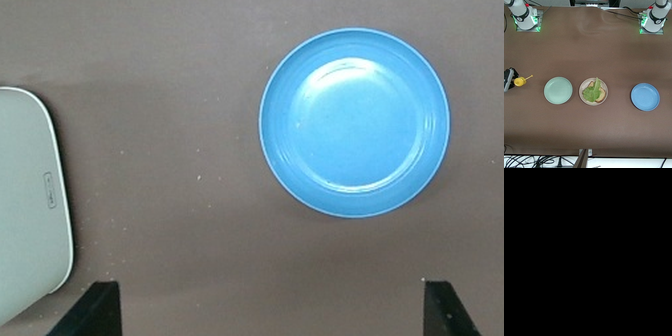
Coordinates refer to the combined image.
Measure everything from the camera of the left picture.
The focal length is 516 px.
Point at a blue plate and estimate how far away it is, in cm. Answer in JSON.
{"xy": [354, 121], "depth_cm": 55.4}
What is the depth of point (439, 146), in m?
0.539
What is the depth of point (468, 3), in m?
0.556
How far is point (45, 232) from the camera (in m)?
0.512
